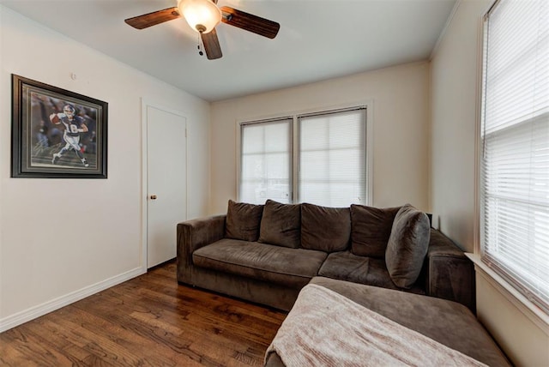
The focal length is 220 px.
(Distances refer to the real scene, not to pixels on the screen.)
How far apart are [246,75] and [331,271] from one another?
8.18 feet

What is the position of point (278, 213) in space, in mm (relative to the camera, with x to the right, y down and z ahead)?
(46, 351, 2596)

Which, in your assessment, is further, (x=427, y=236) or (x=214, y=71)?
(x=214, y=71)

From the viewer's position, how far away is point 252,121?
11.4 feet

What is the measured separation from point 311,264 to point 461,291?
39.6 inches

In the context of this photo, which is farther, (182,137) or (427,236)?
(182,137)

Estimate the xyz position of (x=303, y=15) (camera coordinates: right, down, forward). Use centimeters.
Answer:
(23, -138, 179)

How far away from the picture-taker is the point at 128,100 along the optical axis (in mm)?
2590

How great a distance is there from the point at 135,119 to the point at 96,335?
2.21 m

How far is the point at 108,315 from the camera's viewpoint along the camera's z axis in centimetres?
188

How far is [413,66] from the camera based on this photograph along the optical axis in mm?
2531

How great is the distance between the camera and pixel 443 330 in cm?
100

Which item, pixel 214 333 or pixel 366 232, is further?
pixel 366 232

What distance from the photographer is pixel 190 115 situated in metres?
3.44

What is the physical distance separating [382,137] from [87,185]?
3.31 metres

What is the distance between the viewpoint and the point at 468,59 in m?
1.48

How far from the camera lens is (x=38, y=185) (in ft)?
6.20

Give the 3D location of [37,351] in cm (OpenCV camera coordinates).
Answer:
(-163, 115, 150)

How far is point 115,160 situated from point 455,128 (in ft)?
10.9

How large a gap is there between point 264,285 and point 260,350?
547 millimetres

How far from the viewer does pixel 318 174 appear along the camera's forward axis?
9.94 feet

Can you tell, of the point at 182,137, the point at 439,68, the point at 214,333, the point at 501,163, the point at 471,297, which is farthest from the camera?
the point at 182,137

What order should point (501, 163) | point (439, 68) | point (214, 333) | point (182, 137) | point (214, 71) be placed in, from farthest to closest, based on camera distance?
point (182, 137)
point (214, 71)
point (439, 68)
point (214, 333)
point (501, 163)
